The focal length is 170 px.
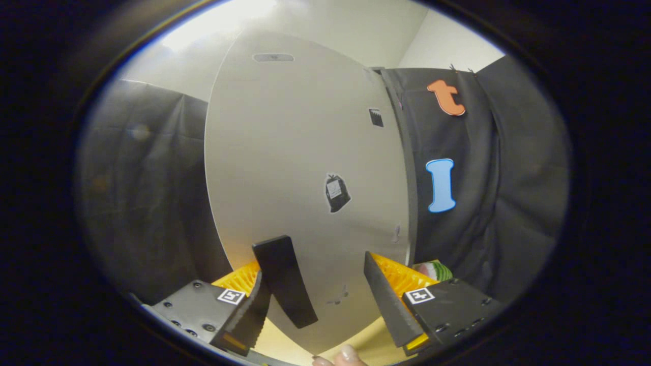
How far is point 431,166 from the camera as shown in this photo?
2.270 feet

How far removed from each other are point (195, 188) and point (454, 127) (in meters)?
1.385

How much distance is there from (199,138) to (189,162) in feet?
0.580

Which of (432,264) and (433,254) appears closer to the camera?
(432,264)

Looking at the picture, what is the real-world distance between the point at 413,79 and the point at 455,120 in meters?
0.336

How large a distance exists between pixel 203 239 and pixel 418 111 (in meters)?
1.362

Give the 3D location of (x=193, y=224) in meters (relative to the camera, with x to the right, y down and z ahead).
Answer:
(-0.717, 0.210, 0.639)

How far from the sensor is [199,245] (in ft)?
2.108

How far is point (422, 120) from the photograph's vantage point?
66.2 centimetres

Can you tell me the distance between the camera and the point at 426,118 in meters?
0.650

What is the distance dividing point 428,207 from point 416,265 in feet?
1.270

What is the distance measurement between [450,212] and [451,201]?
2.68 inches

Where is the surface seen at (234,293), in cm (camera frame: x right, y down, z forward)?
(-5.6, 6.9, 6.6)

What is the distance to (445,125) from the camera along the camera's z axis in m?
0.614

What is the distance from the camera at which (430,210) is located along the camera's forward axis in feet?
2.396

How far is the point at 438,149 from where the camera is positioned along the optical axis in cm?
66.1

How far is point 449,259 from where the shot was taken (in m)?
0.708

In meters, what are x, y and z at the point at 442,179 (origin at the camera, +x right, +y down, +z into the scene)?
(0.549, -0.058, 0.678)

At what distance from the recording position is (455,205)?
66.5 centimetres
